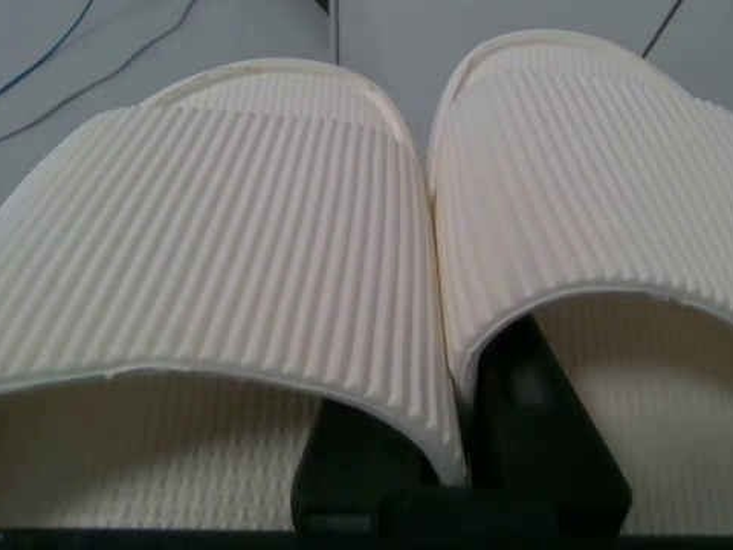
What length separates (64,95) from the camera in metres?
0.93

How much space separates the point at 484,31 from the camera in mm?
319

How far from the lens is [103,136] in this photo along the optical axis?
0.12 m

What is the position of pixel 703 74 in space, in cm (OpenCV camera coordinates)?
(15.2, -9.1, 21.5)

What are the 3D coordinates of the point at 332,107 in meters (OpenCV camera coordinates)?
(-0.011, -0.054, 0.161)

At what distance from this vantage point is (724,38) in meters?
0.20

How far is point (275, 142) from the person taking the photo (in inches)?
4.69

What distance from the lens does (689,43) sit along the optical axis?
21.4 centimetres

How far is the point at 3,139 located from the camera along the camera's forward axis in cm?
90.2

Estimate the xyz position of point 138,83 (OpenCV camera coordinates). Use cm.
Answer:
(-41.3, -34.9, 93.1)

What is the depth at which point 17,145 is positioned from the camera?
35.25 inches

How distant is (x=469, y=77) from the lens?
16.5 cm
